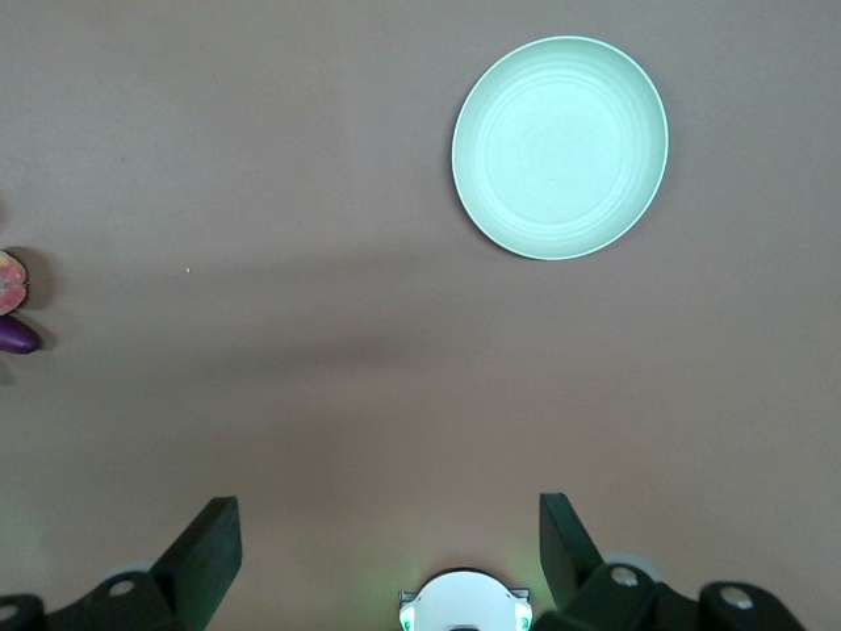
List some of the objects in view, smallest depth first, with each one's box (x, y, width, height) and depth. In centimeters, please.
1. mint green plate: [452, 37, 216, 222], 54.7 cm
2. pink round fruit: [0, 251, 26, 65], 58.9 cm
3. purple eggplant: [0, 316, 41, 39], 61.4 cm

